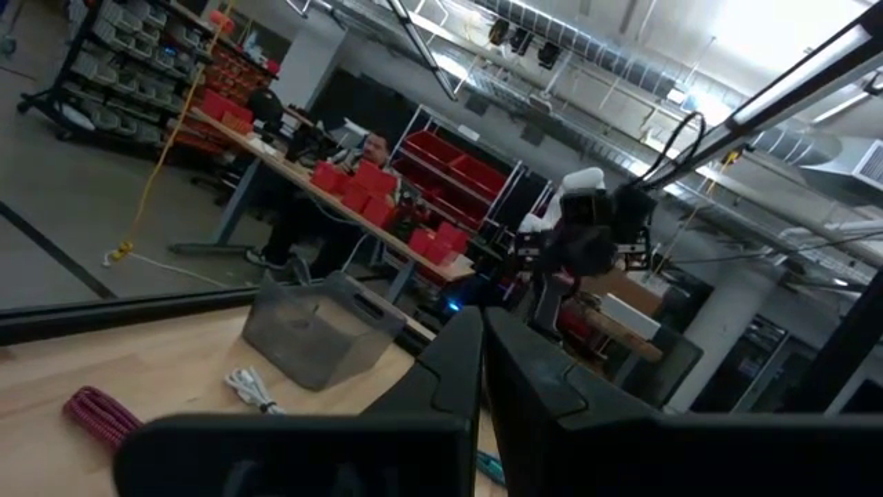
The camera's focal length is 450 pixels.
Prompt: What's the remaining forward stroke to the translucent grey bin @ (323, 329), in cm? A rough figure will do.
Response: 34

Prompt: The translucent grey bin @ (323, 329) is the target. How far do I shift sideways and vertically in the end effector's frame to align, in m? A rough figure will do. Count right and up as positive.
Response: (-0.15, -0.19)

